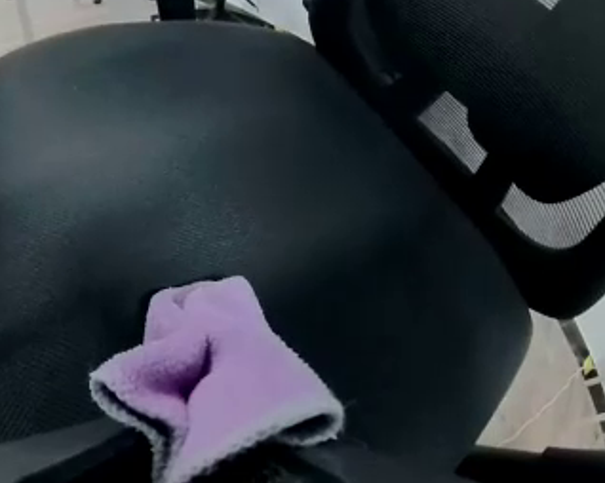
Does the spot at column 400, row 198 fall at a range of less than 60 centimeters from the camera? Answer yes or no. yes
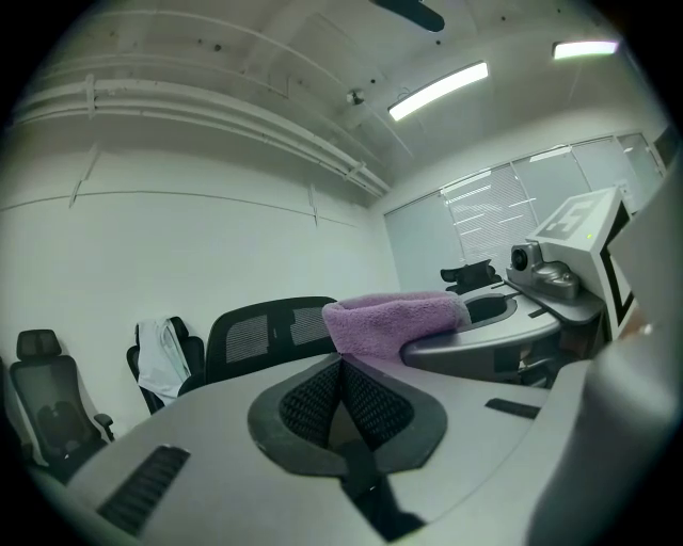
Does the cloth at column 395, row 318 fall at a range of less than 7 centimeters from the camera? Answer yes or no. no
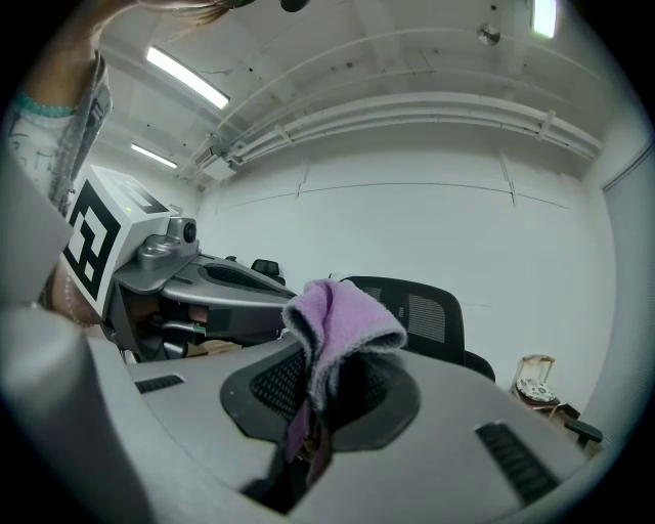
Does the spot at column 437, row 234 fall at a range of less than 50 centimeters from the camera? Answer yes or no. no
